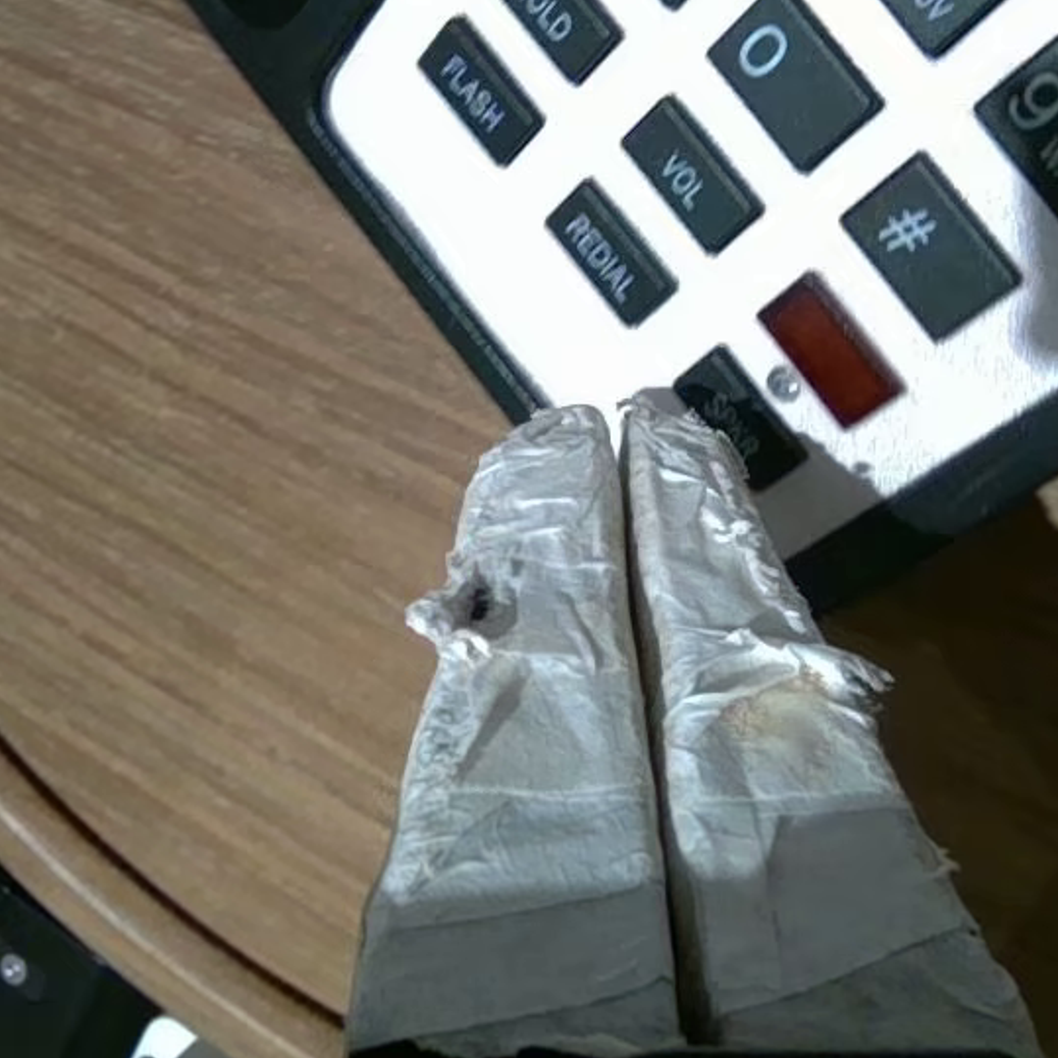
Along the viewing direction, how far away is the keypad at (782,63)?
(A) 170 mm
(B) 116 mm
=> B
